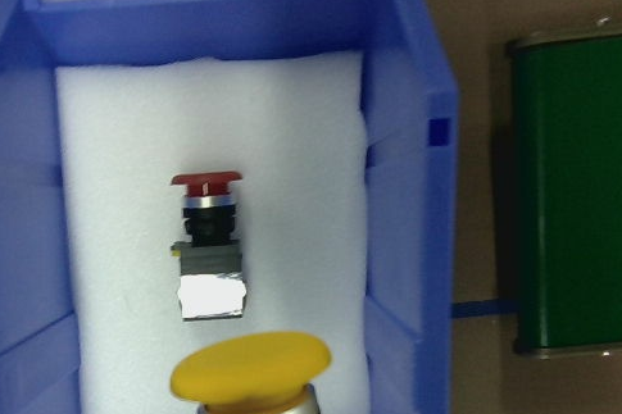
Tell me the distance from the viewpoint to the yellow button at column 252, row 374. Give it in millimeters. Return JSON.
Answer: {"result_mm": 150}
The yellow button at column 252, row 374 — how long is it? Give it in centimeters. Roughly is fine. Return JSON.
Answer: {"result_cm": 4}
